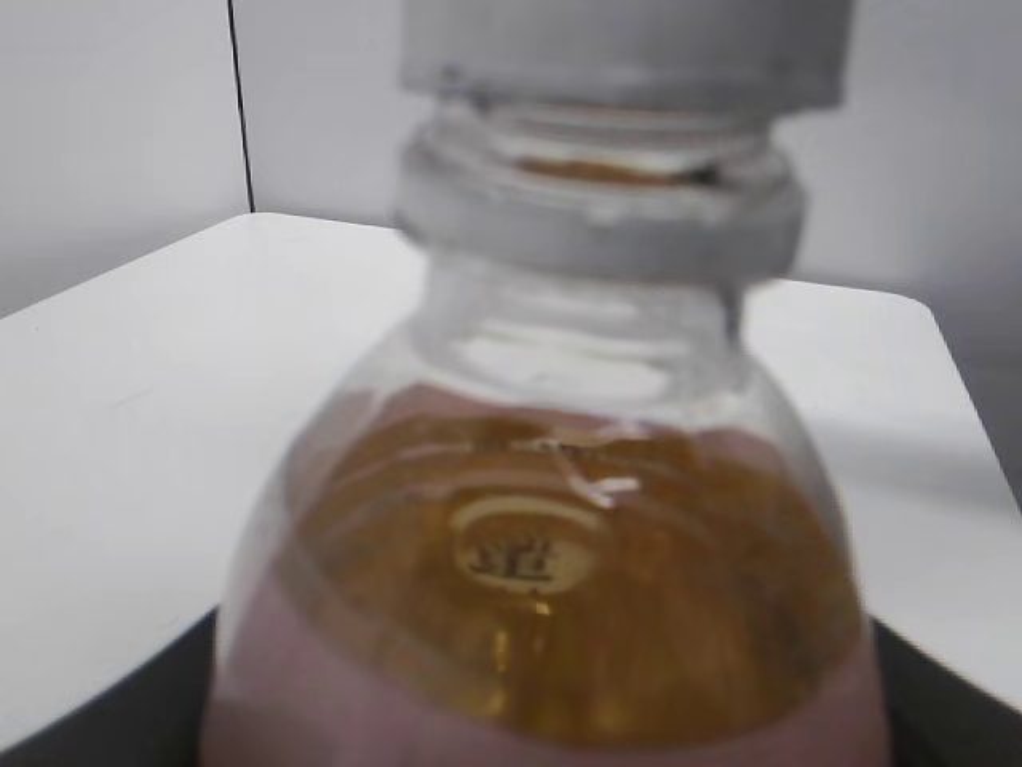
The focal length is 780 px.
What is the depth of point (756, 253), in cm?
61.1
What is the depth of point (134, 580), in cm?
29.6
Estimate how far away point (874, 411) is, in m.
0.434
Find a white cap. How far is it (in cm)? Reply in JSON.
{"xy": [623, 56], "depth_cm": 57.6}
